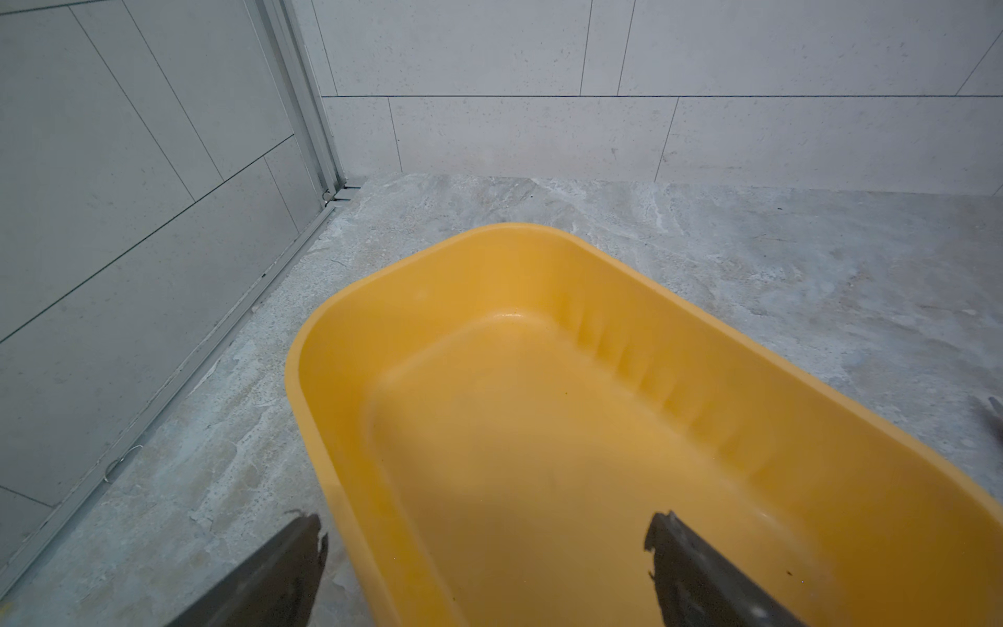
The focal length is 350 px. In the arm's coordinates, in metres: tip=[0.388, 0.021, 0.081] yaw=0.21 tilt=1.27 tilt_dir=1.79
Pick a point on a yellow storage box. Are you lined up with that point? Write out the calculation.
Yellow storage box: pixel (596, 283)
Going straight down, the gripper lands at: (496, 588)
Error right in the image ≈ 0.060 m
Error up in the image ≈ 0.125 m
Image right, in the arm's axes = (cos(yaw), sin(yaw)) = (cos(0.21), sin(0.21)) = (0.978, 0.208)
Image up, in the arm's axes = (-sin(yaw), cos(yaw)) = (-0.208, 0.978)
Move = error right * image right + error up * image up = 0.060 * (0.978, 0.208) + 0.125 * (-0.208, 0.978) = (0.033, 0.135) m
New position = tip + move = (0.388, 0.021) + (0.033, 0.135) = (0.421, 0.156) m
Distance to move = sqrt(0.033^2 + 0.135^2) = 0.139 m
Lined up (within 0.02 m)? 0.139 >= 0.02, so no
